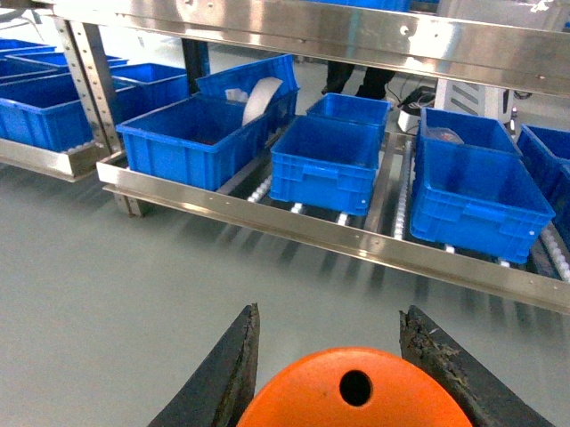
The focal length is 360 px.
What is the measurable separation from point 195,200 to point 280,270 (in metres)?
0.43

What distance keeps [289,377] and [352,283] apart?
1.31 m

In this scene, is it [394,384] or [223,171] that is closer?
[394,384]

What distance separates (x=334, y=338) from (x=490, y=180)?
80.2 cm

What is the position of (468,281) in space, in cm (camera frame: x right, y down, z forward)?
(49.6, 16.7, 98.3)

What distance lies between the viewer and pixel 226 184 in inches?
45.94

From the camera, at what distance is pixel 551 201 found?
1.24m

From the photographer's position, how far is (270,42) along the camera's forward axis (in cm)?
77.0

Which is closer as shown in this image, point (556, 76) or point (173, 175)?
point (556, 76)

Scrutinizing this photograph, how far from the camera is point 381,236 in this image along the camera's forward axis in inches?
39.31

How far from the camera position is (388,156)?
1.50 m

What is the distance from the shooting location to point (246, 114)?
141.2cm

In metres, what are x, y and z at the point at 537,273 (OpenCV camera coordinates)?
(0.664, 0.140, 0.949)

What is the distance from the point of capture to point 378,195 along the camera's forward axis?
3.873 ft

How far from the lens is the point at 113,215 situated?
1.57 metres

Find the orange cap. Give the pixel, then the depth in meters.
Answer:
[353, 389], 0.068 meters

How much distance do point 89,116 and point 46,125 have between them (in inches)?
5.56
